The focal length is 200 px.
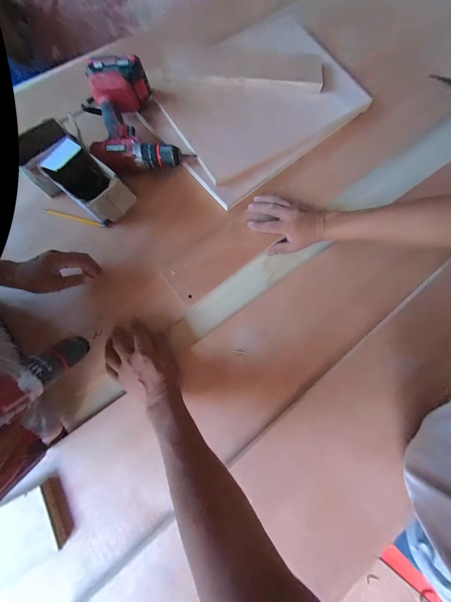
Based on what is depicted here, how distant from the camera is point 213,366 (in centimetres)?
40.5

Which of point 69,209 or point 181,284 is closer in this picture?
point 181,284

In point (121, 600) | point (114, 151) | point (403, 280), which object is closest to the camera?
point (121, 600)

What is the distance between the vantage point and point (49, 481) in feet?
1.139

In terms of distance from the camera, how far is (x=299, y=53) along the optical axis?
54.9cm

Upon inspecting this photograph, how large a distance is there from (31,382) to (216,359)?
272 mm

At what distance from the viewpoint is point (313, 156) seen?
550 millimetres

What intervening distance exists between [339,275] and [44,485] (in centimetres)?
73.6

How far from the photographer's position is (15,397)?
0.751 feet

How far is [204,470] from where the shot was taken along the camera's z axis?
266mm

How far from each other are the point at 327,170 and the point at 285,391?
63.1 cm

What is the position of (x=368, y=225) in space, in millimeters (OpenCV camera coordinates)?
(279, -147, 394)

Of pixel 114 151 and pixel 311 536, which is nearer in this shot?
pixel 311 536

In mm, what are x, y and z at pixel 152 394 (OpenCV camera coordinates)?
(-122, 155, 338)

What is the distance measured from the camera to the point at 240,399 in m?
0.398

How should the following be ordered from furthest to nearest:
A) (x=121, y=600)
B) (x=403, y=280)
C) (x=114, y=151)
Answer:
(x=403, y=280), (x=114, y=151), (x=121, y=600)

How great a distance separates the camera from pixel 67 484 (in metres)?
0.354

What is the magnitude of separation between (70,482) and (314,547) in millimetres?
435

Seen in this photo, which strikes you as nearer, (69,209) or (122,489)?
(122,489)

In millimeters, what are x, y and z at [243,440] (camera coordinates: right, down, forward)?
(34, 261, 379)

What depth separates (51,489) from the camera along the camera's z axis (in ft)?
1.128

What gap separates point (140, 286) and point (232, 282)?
200 millimetres

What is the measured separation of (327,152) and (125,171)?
545mm
